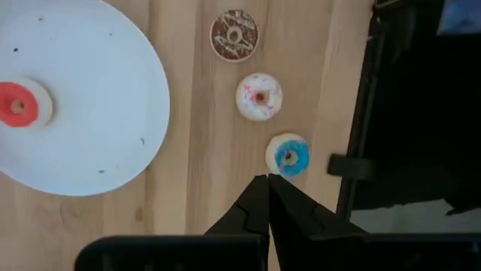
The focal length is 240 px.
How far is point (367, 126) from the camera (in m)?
0.283
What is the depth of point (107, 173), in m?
0.255
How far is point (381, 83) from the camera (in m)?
0.272
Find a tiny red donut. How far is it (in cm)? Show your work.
Pixel: (17, 97)
Opposite edges: (19, 84), (19, 126)
Size in the image = 126 - 84 = 42 px
Actual size ≈ 3.9 cm
Depth = focal length × actual size / size in the image = 240 × 3.9 / 42 = 22.3 cm
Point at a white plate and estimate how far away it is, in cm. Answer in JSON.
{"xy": [86, 53], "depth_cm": 23.8}
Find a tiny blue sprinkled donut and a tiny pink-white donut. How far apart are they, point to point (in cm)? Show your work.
Tiny blue sprinkled donut: at (288, 147), depth ≈ 25.9 cm
Tiny pink-white donut: at (259, 90), depth ≈ 24.6 cm
Gap in the image plane ≈ 6.6 cm
Depth gap = 25.9 - 24.6 = 1.3 cm
Distance = √(gap in the image plane² + depth gap²) = √(6.6² + 1.3²) = 6.7 cm
